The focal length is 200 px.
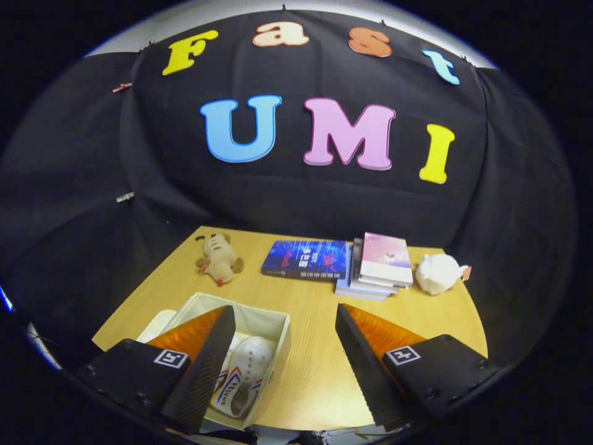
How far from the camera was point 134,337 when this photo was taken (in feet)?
1.080

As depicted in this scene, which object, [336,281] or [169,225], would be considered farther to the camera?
[169,225]

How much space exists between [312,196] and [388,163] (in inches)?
14.27

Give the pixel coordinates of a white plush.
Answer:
[438,272]

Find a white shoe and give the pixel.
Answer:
(248, 377)

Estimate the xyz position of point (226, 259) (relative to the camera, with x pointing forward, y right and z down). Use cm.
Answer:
(63.2, -23.1, 13.8)

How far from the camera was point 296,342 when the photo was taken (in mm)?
402

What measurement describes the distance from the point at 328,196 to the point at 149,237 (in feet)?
3.259

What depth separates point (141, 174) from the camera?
0.822 meters

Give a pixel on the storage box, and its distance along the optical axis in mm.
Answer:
(269, 324), 323 mm

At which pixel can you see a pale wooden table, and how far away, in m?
(312,347), 0.390 m

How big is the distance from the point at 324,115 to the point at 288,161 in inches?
10.34

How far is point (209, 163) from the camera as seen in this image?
82.1cm

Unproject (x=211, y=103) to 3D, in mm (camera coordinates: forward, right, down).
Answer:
(671, -355, -594)

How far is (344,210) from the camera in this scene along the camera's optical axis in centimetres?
86.8

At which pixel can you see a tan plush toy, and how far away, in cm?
(220,259), 61.8 cm

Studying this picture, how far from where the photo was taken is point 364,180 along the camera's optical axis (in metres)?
0.796

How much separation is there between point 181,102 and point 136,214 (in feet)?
2.316

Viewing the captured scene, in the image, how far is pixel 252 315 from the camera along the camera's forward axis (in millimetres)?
321

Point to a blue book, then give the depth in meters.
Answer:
[307,259], 0.641 meters

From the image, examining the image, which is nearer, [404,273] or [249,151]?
[404,273]

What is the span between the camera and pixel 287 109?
2.213 feet

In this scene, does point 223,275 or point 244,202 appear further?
point 244,202
